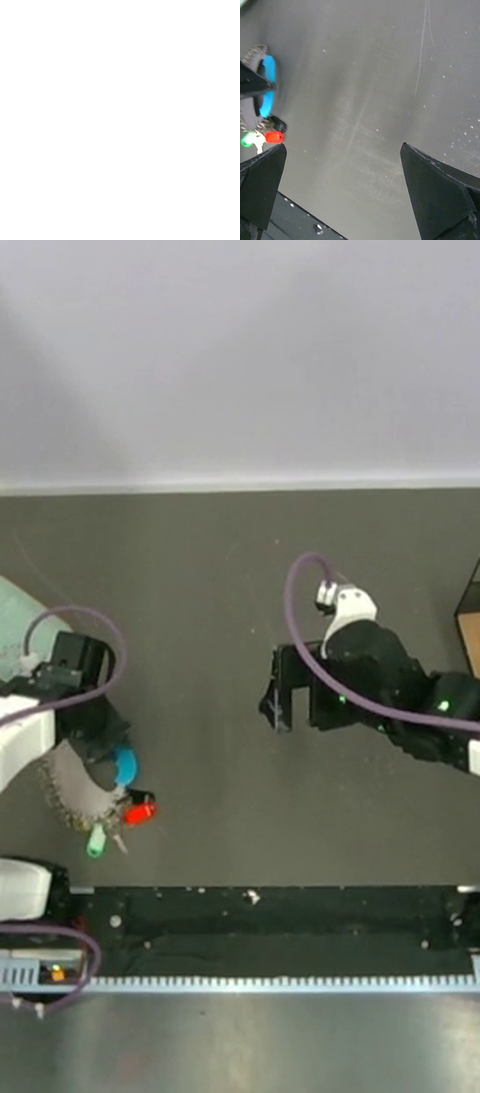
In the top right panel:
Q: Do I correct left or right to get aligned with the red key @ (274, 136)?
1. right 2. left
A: 2
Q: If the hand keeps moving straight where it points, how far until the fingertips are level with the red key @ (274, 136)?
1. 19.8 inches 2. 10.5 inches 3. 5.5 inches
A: 3
